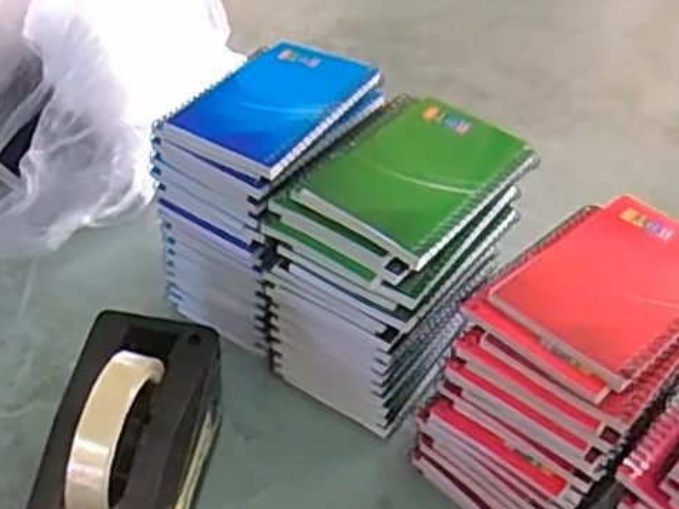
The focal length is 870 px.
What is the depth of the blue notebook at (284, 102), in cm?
57.1
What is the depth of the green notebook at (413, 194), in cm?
52.0
